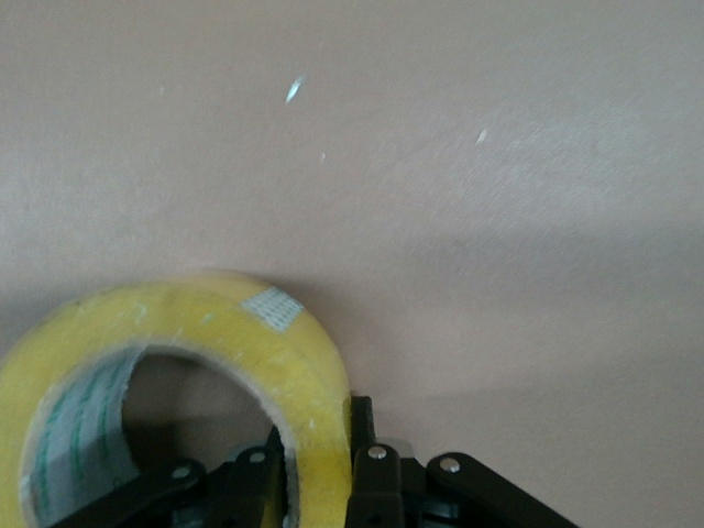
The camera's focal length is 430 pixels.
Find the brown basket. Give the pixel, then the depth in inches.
No brown basket in view, so I can't say.
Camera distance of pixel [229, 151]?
roughly 5.9 inches
